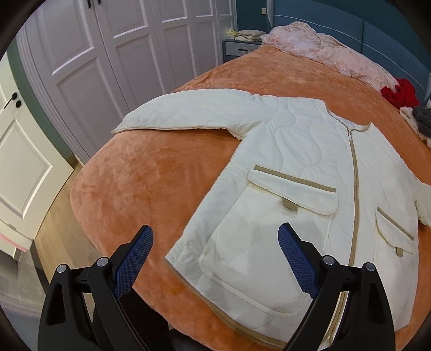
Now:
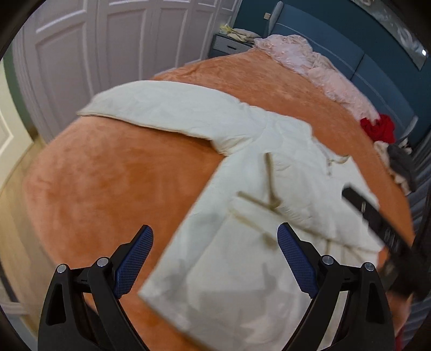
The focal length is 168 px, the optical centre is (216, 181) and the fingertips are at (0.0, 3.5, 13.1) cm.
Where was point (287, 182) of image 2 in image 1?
[303, 153]
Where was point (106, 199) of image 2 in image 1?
[141, 189]
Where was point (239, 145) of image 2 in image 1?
[253, 128]
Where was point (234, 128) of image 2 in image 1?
[246, 116]
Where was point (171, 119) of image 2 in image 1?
[190, 119]
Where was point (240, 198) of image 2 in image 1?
[256, 171]
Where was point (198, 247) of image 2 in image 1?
[219, 216]
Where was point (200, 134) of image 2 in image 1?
[216, 125]
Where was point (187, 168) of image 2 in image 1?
[210, 155]
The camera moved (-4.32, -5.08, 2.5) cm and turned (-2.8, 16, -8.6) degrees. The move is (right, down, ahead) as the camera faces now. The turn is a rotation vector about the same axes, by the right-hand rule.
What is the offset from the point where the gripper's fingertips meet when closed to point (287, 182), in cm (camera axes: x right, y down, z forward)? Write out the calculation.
Match in image 1: (303, 153)
Lens distortion: too large to triangulate
Estimated depth ≈ 29.8 cm
Right of the camera ≈ 13.3 cm
Down from the camera ≈ 0.2 cm
Offset = (right, down, depth) - fingertips = (13.3, 0.2, 29.8) - (0.0, 3.5, 13.1) = (13.3, -3.3, 16.7) cm
Is that point where the fingertips would close? no
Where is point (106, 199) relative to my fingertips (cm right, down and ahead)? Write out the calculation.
Match in image 1: (141, 189)
Lens distortion: too large to triangulate
Estimated depth ≈ 20.6 cm
Right of the camera ≈ -16.1 cm
Down from the camera ≈ 2.5 cm
Offset = (right, down, depth) - fingertips = (-16.1, 2.5, 20.6) - (0.0, 3.5, 13.1) = (-16.1, -1.0, 7.5) cm
Is that point where the fingertips would close? no
